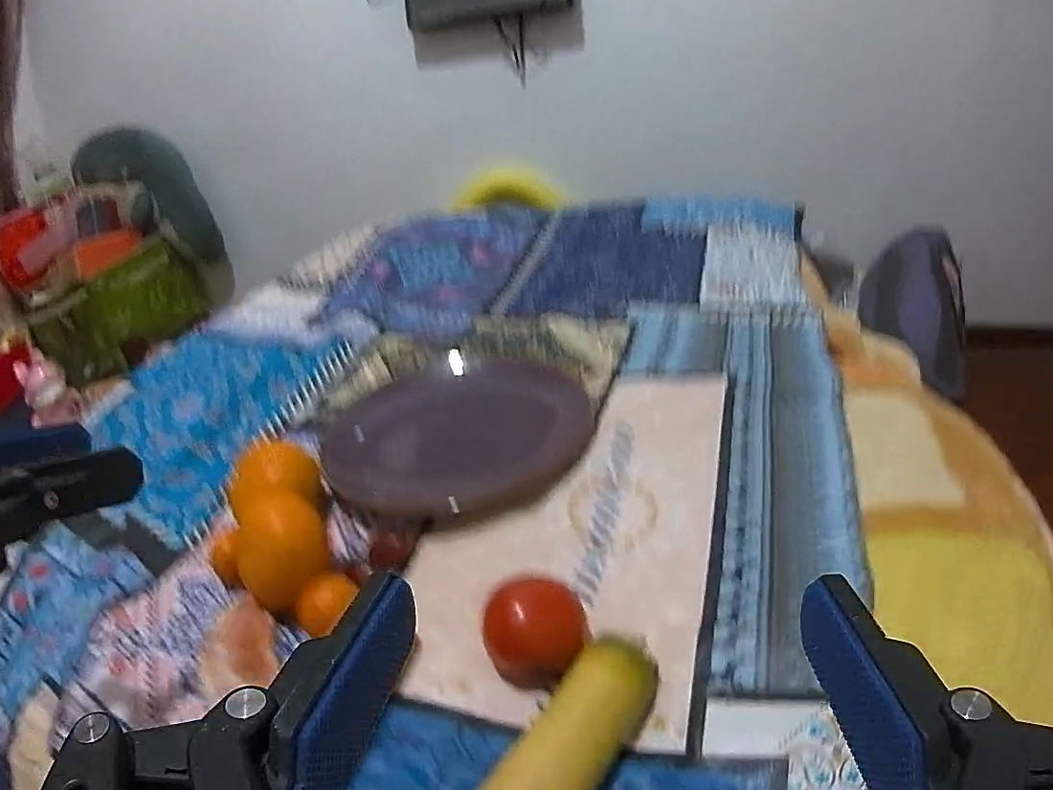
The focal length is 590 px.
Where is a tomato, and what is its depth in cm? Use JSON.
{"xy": [533, 618], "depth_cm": 24.4}
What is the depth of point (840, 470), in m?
0.35
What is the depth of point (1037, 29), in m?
1.00
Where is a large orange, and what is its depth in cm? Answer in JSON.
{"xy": [283, 544], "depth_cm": 26.8}
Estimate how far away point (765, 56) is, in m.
1.17
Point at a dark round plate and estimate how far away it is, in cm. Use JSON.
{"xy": [437, 444], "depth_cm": 39.9}
